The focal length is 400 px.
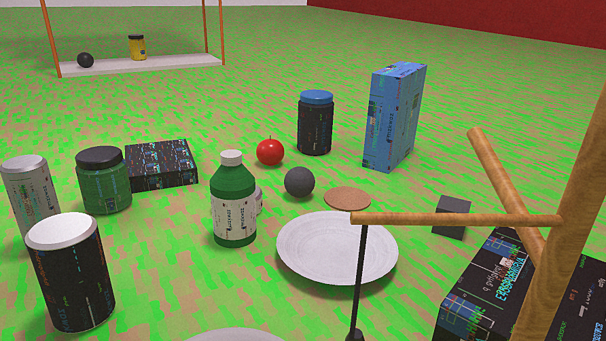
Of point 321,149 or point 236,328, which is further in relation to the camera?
point 321,149

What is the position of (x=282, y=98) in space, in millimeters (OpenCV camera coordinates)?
(-66, -235, 1302)

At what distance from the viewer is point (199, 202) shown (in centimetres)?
70.1

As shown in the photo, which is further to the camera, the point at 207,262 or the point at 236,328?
the point at 207,262

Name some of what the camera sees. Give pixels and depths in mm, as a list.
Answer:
- coaster (347, 199): 720 mm
- can (29, 190): 518 mm
- jar (315, 122): 856 mm
- box (393, 115): 774 mm

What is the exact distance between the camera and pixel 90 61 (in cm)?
152.1

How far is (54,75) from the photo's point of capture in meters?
1.489

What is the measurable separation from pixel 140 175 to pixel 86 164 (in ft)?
0.367

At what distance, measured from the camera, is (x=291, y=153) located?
0.909 metres

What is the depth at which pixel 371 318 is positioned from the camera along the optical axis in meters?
0.476

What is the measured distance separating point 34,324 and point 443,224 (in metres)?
0.472

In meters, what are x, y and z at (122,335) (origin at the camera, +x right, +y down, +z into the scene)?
(-0.201, 0.183, 0.443)

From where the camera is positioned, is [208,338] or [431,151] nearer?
[208,338]

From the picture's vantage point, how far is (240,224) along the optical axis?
0.573m

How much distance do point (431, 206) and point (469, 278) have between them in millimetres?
265

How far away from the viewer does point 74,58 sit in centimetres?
177.8

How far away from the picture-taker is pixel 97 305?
44.0 cm

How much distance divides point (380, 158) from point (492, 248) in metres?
0.345
